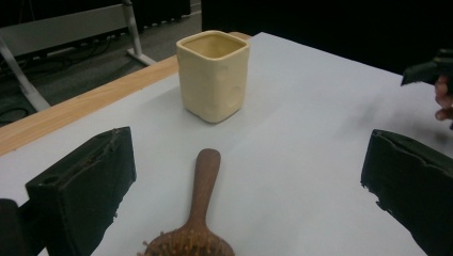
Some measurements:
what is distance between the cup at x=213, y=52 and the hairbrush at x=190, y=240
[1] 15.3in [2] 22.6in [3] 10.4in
[3]

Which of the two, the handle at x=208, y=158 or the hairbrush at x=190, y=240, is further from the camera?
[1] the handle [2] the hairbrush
[1]

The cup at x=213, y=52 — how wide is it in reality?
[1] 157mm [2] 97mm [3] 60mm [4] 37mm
[2]

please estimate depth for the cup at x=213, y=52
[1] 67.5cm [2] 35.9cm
[2]

